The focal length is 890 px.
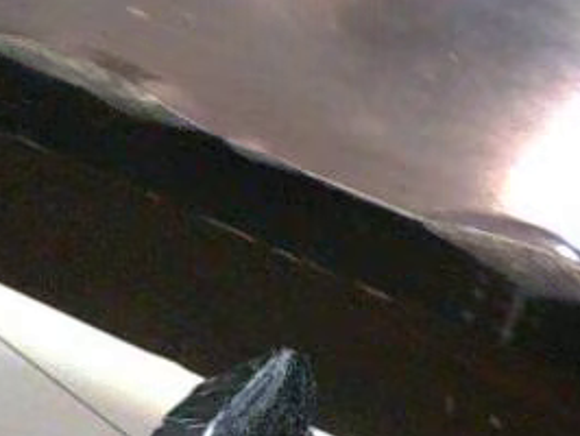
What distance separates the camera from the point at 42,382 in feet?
3.613

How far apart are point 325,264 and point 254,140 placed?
0.087ft

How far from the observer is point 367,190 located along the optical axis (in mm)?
158

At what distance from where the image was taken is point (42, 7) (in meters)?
0.188

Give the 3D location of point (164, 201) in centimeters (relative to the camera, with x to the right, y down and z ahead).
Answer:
(-2.3, -0.3, 17.4)

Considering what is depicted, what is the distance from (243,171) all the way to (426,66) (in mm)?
63

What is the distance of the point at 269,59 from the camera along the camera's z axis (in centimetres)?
19.1

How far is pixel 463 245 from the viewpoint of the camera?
0.153m

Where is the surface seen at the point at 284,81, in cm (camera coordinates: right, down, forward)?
(-0.1, -2.8, 18.4)

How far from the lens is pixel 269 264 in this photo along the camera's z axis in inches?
6.78

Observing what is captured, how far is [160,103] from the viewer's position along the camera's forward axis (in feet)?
0.549

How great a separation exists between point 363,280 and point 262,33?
2.59 inches

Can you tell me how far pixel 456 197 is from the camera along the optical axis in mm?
155

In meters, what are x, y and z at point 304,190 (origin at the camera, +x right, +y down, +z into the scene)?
(0.003, -0.005, 0.160)

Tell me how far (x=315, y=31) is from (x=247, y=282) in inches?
2.57

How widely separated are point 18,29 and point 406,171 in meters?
0.080

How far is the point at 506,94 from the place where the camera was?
191 millimetres

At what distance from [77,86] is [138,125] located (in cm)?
1.3
